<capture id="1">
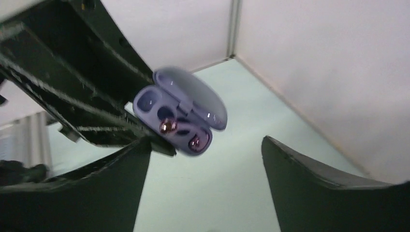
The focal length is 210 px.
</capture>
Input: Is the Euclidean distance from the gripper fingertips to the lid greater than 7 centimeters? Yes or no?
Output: no
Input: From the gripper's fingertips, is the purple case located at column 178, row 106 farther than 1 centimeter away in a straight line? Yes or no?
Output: yes
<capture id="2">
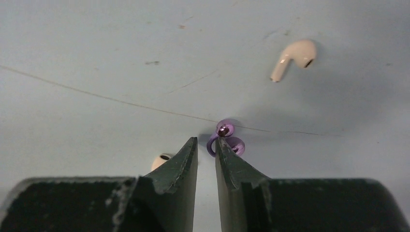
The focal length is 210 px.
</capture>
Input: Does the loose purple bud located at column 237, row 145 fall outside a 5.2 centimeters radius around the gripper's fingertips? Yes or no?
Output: no
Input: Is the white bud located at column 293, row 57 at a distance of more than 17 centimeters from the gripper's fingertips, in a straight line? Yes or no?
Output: no
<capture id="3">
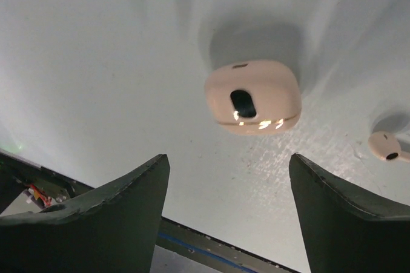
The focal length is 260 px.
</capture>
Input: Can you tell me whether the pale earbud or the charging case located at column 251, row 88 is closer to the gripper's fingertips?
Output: the charging case
